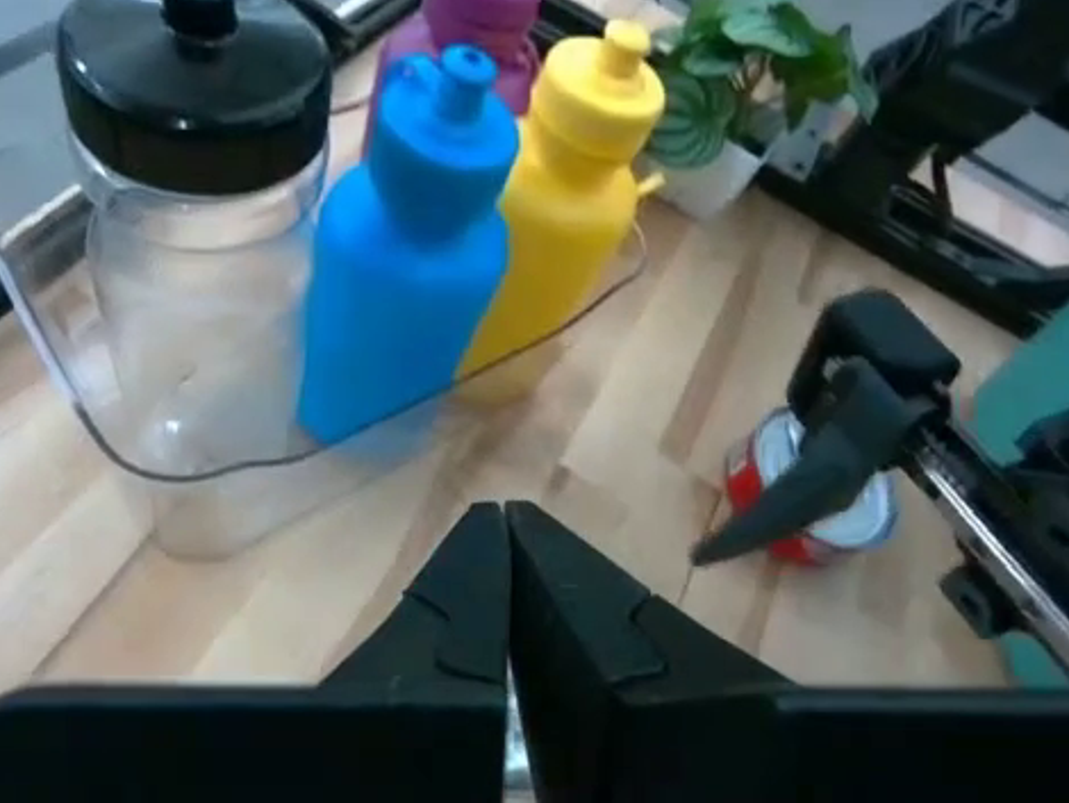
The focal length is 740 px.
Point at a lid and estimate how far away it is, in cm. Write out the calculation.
Pixel: (196, 64)
Edges: (62, 89), (328, 89)
Apparent size = 328 − 62 = 266 px
True size ≈ 6.3 cm
Distance from the camera = focal length × true size / apparent size = 740 × 6.3 / 266 = 17.5 cm
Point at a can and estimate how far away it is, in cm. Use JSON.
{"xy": [874, 517], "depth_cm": 38.4}
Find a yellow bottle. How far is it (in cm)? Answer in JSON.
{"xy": [597, 105], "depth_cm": 25.9}
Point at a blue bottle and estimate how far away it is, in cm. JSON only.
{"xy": [410, 258], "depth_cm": 25.5}
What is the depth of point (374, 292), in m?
0.262
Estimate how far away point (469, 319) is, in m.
0.283
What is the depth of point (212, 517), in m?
0.322
